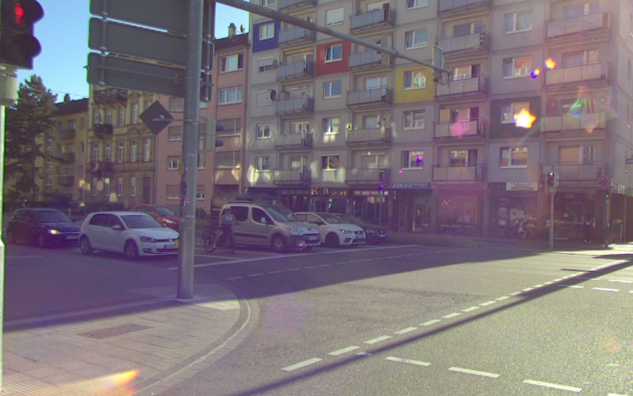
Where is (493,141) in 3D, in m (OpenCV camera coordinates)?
(11.57, -3.52, 37.07)

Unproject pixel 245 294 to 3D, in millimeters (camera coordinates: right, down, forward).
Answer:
(-1304, 1700, 10476)

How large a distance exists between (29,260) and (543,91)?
100ft

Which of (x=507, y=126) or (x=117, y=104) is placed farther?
(x=117, y=104)

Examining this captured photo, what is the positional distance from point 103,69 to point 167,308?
3955 millimetres

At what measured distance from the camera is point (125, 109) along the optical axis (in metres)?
63.5

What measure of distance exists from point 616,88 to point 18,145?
196 ft

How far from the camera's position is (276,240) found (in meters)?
20.7

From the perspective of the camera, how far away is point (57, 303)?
354 inches

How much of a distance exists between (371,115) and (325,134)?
407cm

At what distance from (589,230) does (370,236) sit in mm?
16259

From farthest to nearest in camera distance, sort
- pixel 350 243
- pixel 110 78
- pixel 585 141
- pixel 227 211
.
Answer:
pixel 585 141
pixel 350 243
pixel 227 211
pixel 110 78

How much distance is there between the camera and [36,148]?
65.9 meters

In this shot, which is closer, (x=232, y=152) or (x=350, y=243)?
(x=350, y=243)

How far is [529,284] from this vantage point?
11713 millimetres

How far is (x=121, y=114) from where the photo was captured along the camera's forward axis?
211 ft

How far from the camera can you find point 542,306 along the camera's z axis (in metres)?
9.12

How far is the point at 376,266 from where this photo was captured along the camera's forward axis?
1519 centimetres

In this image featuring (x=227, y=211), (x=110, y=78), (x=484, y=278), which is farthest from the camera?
(x=227, y=211)

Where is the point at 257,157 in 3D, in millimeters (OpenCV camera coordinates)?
(-5183, -3468, 51063)

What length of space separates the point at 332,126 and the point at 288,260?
29892 mm

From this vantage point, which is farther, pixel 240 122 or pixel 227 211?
pixel 240 122

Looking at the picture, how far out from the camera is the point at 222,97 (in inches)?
2137
